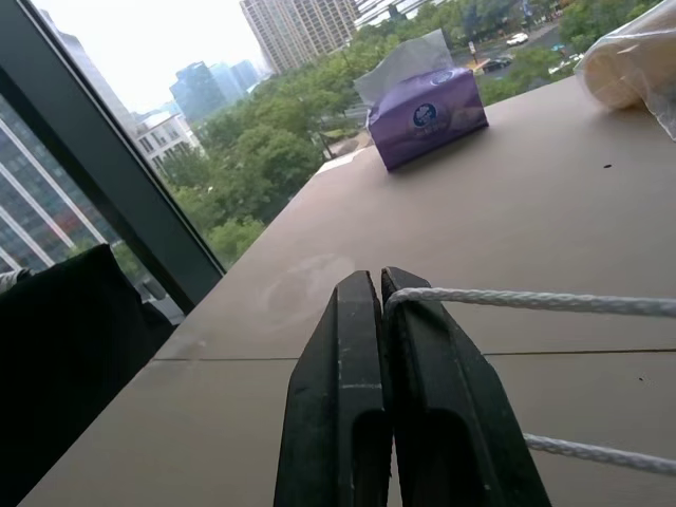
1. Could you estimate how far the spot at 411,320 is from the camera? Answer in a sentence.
Looking through the camera, the spot at 411,320 is about 0.072 metres away.
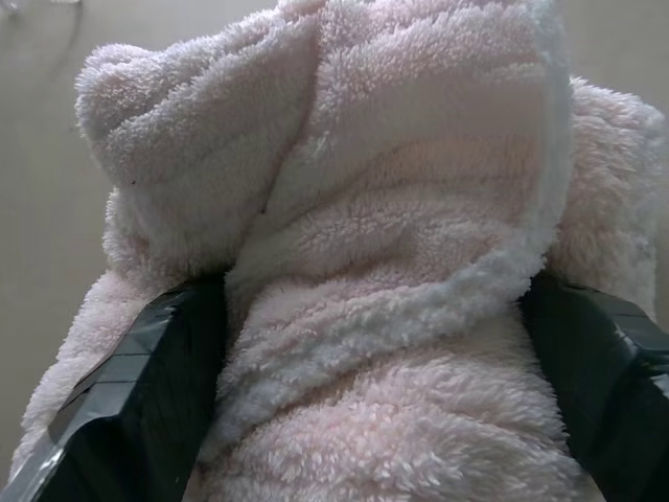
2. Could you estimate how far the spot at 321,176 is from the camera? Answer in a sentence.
Looking through the camera, the spot at 321,176 is about 0.075 metres away.
